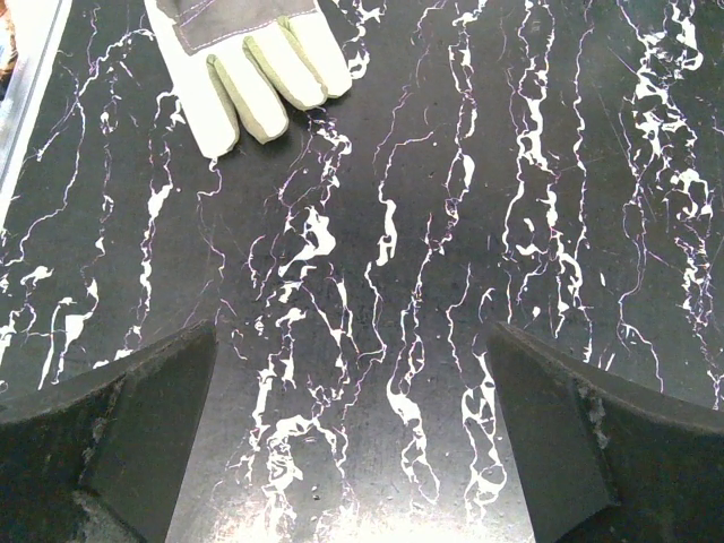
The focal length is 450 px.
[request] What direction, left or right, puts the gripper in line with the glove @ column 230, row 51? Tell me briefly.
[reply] The glove @ column 230, row 51 is positioned to the gripper's left.
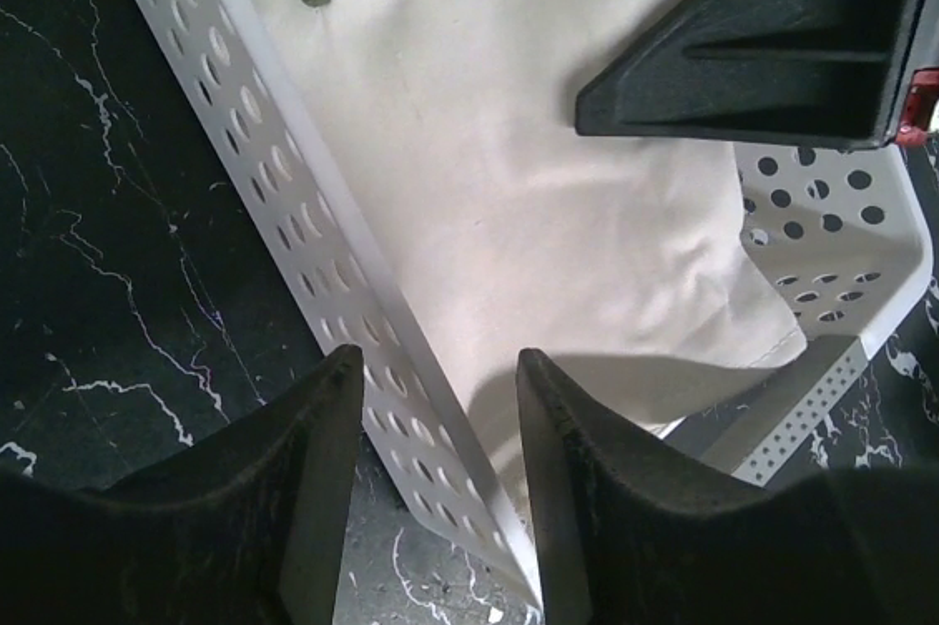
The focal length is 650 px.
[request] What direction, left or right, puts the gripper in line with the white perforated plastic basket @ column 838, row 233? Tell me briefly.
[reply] The white perforated plastic basket @ column 838, row 233 is positioned to the gripper's right.
